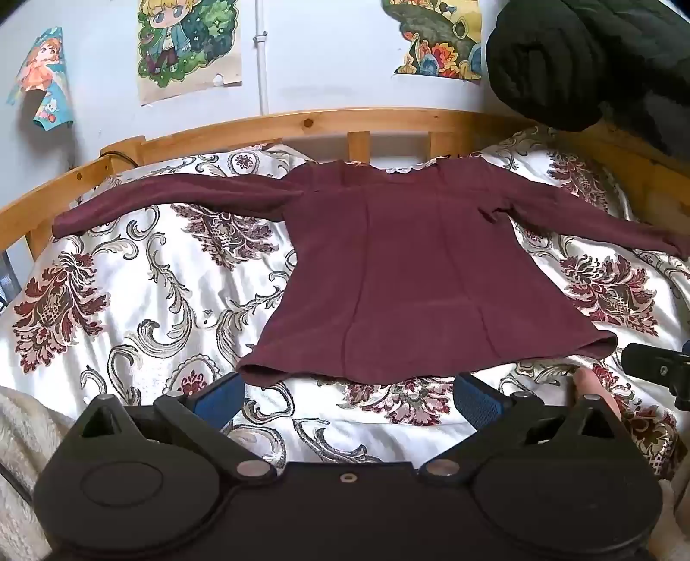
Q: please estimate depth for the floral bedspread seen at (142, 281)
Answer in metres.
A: 0.325
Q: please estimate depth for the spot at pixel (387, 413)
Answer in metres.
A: 0.255
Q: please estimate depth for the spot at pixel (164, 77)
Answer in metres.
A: 0.518
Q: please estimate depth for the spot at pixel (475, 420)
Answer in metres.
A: 0.115
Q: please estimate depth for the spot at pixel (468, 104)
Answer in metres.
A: 0.671
